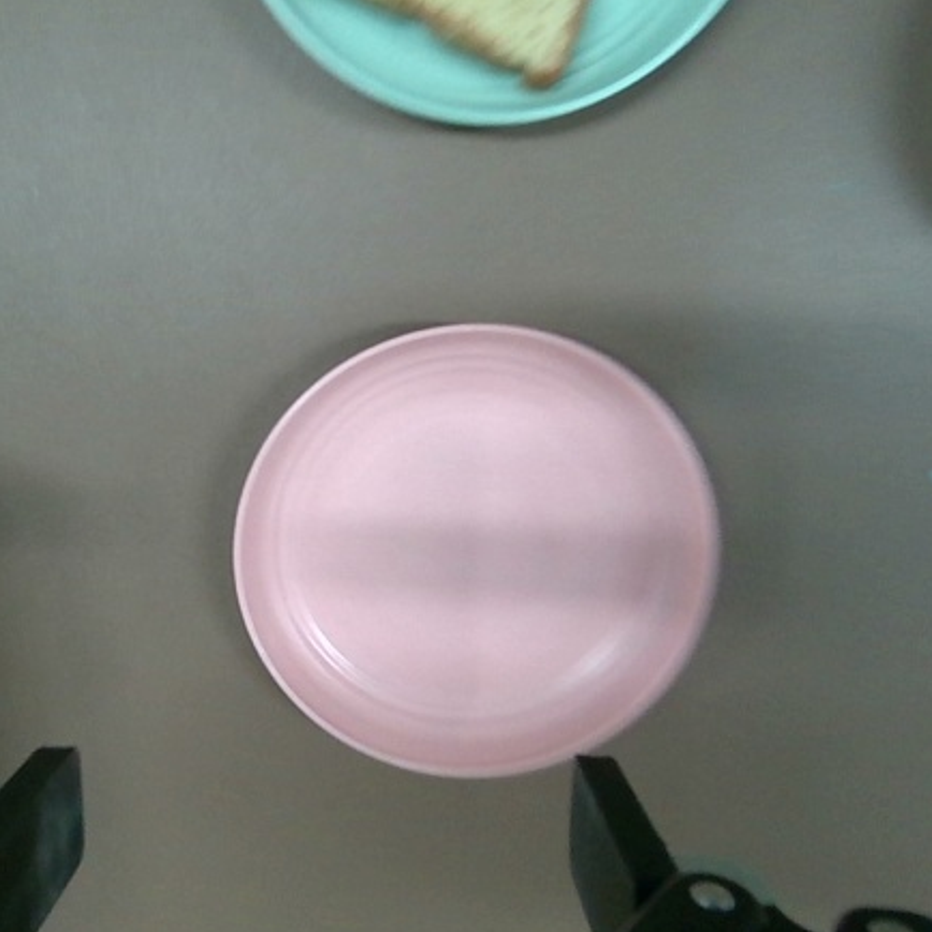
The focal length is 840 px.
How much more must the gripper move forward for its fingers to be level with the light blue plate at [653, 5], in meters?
0.152 m forward.
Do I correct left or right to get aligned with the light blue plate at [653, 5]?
My answer: right.
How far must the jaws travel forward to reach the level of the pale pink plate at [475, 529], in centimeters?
The pale pink plate at [475, 529]: 20.1 cm.
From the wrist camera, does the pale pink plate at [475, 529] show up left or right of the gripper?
Right for the pale pink plate at [475, 529].
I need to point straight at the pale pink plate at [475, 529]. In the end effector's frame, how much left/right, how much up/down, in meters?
It's 0.051 m right and 0.026 m up.
